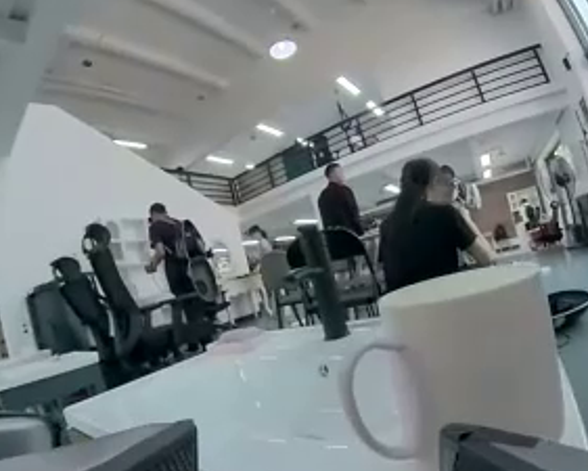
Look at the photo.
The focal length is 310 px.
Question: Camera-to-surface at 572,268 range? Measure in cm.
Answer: about 248 cm

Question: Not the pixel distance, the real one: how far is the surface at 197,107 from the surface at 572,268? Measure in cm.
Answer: about 863 cm

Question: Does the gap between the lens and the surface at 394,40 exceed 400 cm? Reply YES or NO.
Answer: YES

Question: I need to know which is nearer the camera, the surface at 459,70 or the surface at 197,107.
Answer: the surface at 459,70

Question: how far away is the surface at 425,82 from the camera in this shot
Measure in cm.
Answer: about 563 cm

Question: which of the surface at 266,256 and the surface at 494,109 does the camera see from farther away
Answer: the surface at 494,109

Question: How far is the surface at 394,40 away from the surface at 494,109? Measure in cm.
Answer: about 245 cm

